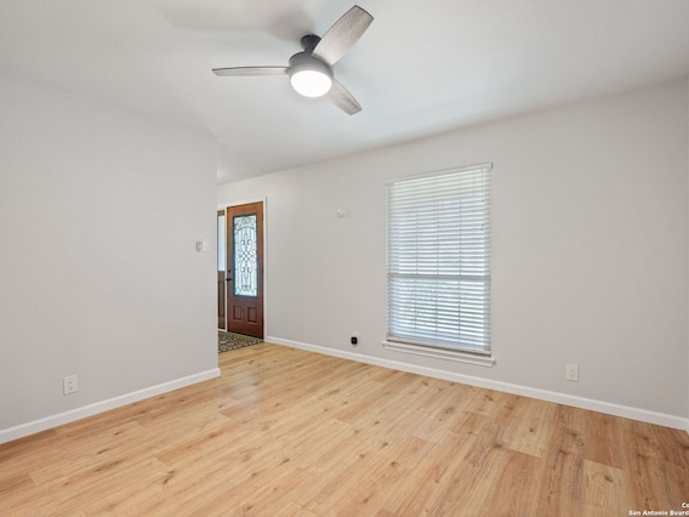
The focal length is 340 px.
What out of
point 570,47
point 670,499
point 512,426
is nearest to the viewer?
point 670,499

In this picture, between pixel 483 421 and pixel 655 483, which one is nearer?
pixel 655 483

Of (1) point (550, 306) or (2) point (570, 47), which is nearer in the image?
(2) point (570, 47)

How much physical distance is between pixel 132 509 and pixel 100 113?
2899 mm

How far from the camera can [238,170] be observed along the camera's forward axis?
4.99m

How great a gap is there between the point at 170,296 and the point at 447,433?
9.03 feet

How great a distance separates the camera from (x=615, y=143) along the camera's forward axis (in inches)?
106

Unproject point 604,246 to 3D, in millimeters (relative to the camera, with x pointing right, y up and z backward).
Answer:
(2107, 93, -2728)

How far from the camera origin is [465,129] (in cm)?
340

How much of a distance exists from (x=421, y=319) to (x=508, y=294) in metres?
0.95

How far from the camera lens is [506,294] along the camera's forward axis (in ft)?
10.5

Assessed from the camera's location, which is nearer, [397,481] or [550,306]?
[397,481]

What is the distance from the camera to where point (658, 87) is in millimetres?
2535

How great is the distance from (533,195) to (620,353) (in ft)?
4.78

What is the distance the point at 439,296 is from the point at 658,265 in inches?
69.1

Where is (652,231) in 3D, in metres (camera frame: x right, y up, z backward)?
(2.34, 0.21, -2.56)

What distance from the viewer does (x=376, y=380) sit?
3.54m

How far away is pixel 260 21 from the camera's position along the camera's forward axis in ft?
6.13

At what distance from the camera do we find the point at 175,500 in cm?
176

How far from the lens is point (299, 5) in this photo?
175 centimetres

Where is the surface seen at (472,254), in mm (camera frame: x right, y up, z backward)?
(1281, 42, -3371)

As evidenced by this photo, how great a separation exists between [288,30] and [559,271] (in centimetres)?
280

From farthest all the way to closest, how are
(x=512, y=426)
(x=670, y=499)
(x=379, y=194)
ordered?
(x=379, y=194)
(x=512, y=426)
(x=670, y=499)
